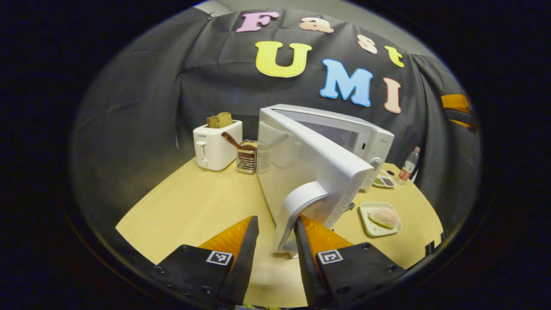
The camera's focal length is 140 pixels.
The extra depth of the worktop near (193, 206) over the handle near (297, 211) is 8 in.
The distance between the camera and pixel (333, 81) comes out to 27 in.
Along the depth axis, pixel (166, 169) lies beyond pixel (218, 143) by 9 in.
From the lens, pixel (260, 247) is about 10 in away.
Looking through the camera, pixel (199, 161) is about 19 in away.
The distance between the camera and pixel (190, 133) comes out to 30 in.
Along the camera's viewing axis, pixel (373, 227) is 11 in out.
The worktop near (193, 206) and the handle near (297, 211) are 13 in apart.
